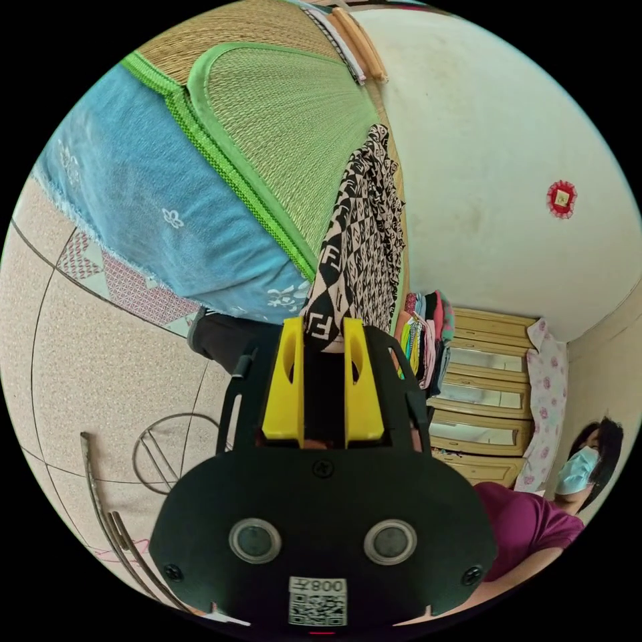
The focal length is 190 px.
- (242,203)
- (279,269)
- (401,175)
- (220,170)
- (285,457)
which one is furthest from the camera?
(401,175)

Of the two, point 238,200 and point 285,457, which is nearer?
point 285,457

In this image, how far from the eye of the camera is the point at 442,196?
0.92 m

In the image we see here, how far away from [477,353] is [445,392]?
59.5 cm

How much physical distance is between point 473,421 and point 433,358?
1.31 m

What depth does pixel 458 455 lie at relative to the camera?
135.9 cm

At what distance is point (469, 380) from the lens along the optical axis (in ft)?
5.42

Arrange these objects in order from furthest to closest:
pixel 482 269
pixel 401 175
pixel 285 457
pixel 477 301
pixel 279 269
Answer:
pixel 477 301 → pixel 482 269 → pixel 401 175 → pixel 279 269 → pixel 285 457

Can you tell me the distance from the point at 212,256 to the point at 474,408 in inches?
95.95

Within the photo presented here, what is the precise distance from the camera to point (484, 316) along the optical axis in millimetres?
1777

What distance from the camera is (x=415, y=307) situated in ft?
5.39

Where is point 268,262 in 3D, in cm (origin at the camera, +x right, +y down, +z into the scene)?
(-5.9, -6.7, 18.8)

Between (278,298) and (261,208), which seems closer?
(261,208)

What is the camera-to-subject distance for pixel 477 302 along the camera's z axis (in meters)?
1.77

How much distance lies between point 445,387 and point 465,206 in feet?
5.81

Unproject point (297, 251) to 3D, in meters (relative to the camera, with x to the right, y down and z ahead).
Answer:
(-0.027, -0.078, 0.190)

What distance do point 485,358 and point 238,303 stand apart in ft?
8.09

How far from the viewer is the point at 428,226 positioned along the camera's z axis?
1200mm

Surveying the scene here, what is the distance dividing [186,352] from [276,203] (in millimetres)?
719

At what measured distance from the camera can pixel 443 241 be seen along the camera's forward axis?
4.149 ft

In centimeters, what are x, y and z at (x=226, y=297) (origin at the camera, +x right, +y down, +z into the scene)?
(-17.0, -4.9, 30.0)

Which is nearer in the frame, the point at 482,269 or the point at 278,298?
the point at 278,298

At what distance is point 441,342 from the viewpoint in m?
1.49
